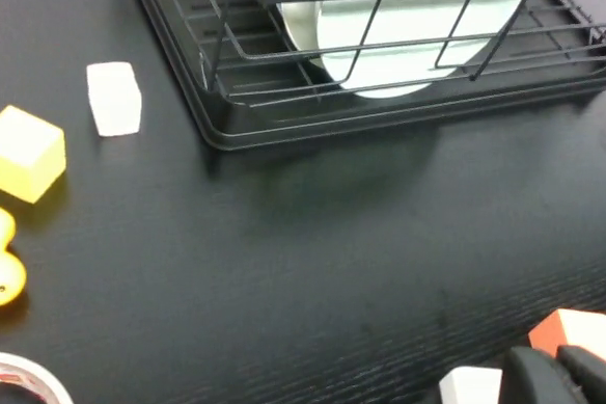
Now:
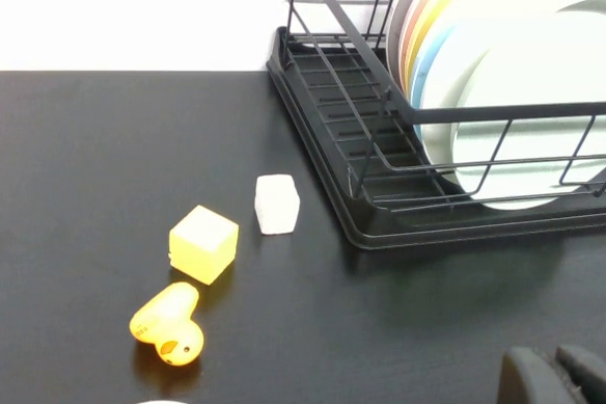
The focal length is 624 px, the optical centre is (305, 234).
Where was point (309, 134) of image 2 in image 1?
[157, 9]
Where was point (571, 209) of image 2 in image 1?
[446, 94]
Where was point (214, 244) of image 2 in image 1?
[32, 157]
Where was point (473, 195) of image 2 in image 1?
[343, 84]
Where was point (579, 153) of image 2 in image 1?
[455, 33]
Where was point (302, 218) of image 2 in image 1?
[150, 113]
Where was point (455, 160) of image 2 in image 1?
[320, 45]
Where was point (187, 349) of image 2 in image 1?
[2, 288]
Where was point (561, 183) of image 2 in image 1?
[437, 66]
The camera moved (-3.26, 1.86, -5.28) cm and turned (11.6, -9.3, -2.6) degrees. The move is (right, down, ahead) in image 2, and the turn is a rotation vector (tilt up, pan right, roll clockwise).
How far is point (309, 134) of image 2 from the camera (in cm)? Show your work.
Match in image 1: (157, 9)
Lens distortion: small
Corrected for the turn = (157, 9) rotated by (-11.6, 9.3, 2.6) degrees = (273, 144)
Parallax in x = 273 − 309 = -36 px
Pixels from centre = 273 − 305 = -32 px
Depth = (focal length × move right − pixels from centre × move ahead) ÷ parallax = (624 × (-3.26) − (-32) × (-5.28)) ÷ (-36) = (-2034.24 − 168.96) ÷ (-36) = -2203.2 ÷ (-36) = 61.2 cm
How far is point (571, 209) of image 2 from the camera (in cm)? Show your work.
Match in image 1: (446, 94)
Lens distortion: small
Corrected for the turn = (446, 94) rotated by (-11.6, 9.3, 2.6) degrees = (557, 228)
Parallax in y = 228 − 209 = 19 px
Pixels from centre = 228 − 234 = -6 px
Depth = (focal length × move down − pixels from centre × move ahead) ÷ parallax = (624 × 1.86 − (-6) × (-5.28)) ÷ 19 = (1160.64 − 31.68) ÷ 19 = 1128.96 ÷ 19 = 59.4 cm
